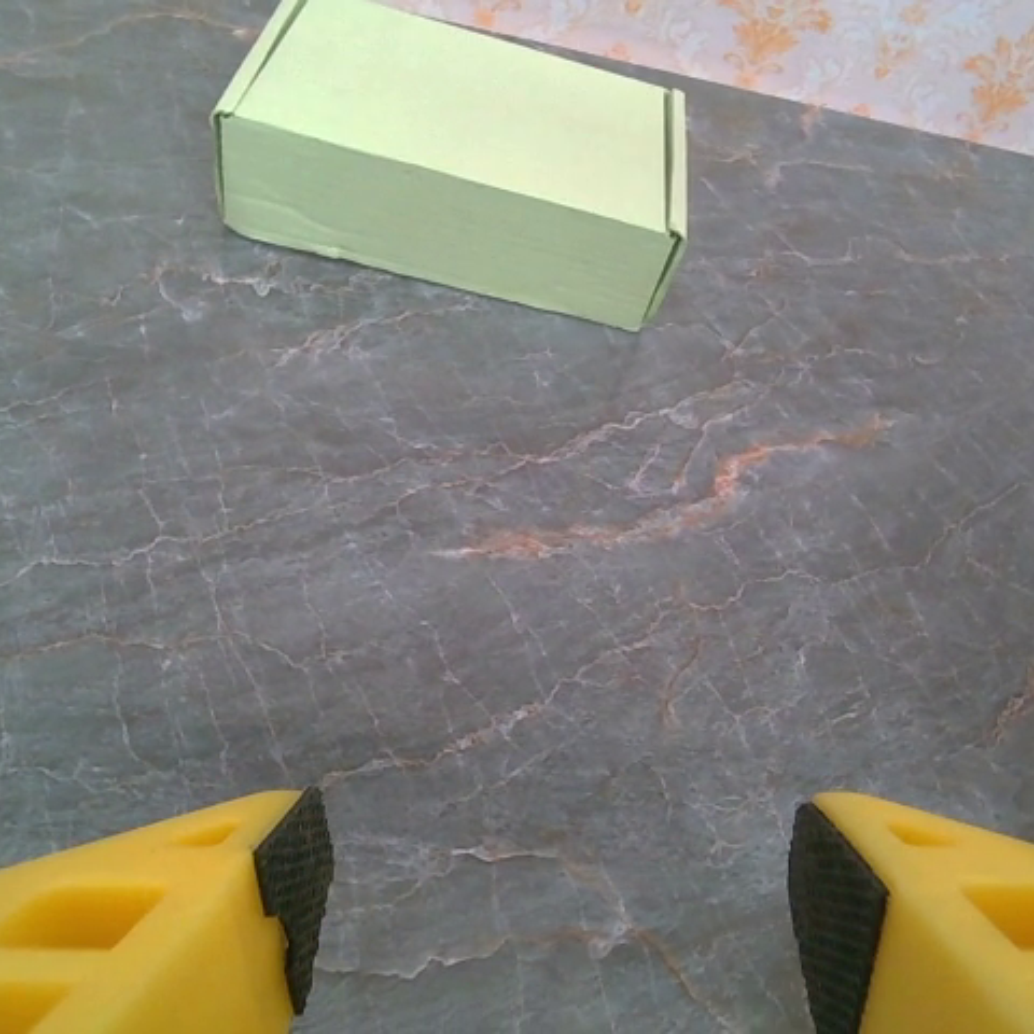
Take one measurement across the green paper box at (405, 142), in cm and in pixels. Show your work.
Actual size: about 15.2 cm
Endpoints: (222, 98), (687, 210)
Apparent size = sqrt((687 - 222)^2 + (210 - 98)^2) = 478 px
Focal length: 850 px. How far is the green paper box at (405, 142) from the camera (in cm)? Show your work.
Distance = focal length * actual size / apparent size = 850 * 15.2 / 478 = 27.0 cm
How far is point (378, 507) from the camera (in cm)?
23.5
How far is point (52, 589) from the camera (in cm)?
19.9
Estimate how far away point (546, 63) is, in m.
0.322
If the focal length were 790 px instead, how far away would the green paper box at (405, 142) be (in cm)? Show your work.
Distance = focal length * actual size / apparent size = 790 * 15.2 / 478 = 25.1 cm
